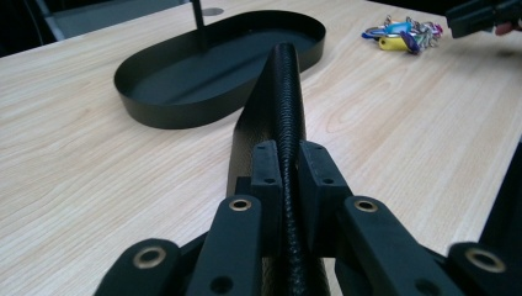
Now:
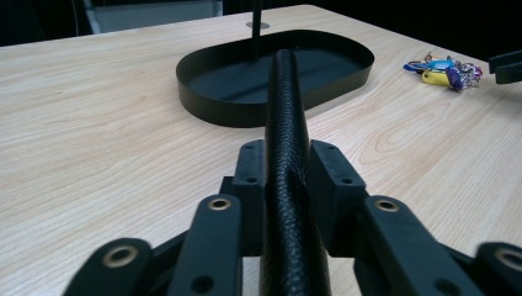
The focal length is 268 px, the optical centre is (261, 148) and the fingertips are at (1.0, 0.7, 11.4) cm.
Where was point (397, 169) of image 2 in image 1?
[347, 148]
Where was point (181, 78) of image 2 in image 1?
[120, 87]
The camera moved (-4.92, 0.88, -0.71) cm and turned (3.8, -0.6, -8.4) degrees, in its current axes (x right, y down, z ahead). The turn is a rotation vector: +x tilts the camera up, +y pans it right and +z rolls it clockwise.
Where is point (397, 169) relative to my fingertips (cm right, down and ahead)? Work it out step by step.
Match in image 1: (347, 148)
Lens distortion: small
Without the rotation = (347, 148) rotated by (-3.8, 0.6, 8.4) degrees = (348, 179)
Parallax in x = 348 - 397 = -49 px
Pixels from centre = 348 - 261 = 87 px
Depth = (focal length * move right - pixels from centre * move ahead) / parallax = (268 * (-4.92) - 87 * (-0.71)) / (-49) = (-1318.56 - (-61.77)) / (-49) = -1256.79 / (-49) = 25.6 cm
Right of the camera = (x - centre x) * depth / focal length = (397 - 261) * 25.6 / 268 = 13.0 cm
Down from the camera = (y - centre y) * depth / focal length = (169 - 148) * 25.6 / 268 = 2.0 cm
Offset = (right, down, depth) - fingertips = (13.0, 2.0, 25.6) - (1.0, 0.7, 11.4) = (12.0, 1.3, 14.2) cm
Between the fingers? no
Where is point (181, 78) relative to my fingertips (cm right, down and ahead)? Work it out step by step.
Match in image 1: (120, 87)
Lens distortion: small
Without the rotation = (120, 87) rotated by (-3.8, 0.6, 8.4) degrees = (135, 86)
Parallax in x = 135 - 181 = -46 px
Pixels from centre = 135 - 261 = -126 px
Depth = (focal length * move right - pixels from centre * move ahead) / parallax = (268 * (-4.92) - (-126) * (-0.71)) / (-46) = (-1318.56 - 89.46) / (-46) = -1408.02 / (-46) = 30.6 cm
Right of the camera = (x - centre x) * depth / focal length = (181 - 261) * 30.6 / 268 = -9.1 cm
Down from the camera = (y - centre y) * depth / focal length = (78 - 148) * 30.6 / 268 = -8.0 cm
Offset = (right, down, depth) - fingertips = (-9.1, -8.0, 30.6) - (1.0, 0.7, 11.4) = (-10.1, -8.7, 19.2) cm
Between the fingers? no
